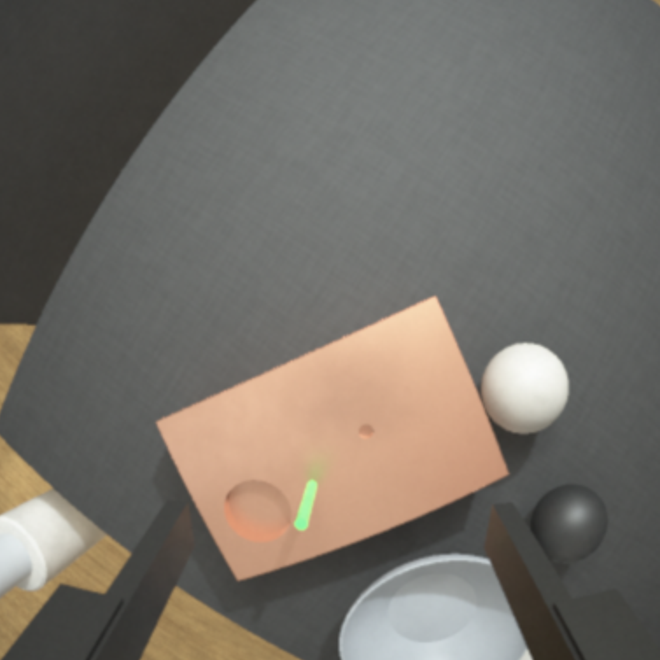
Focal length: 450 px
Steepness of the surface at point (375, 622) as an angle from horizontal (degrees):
38
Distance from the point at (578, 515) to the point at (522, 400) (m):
0.11
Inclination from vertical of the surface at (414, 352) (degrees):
90
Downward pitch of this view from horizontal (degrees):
87
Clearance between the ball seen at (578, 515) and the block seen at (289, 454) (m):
0.06
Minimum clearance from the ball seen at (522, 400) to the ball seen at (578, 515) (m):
0.06
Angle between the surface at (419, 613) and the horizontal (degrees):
0
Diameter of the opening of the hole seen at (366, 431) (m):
0.01
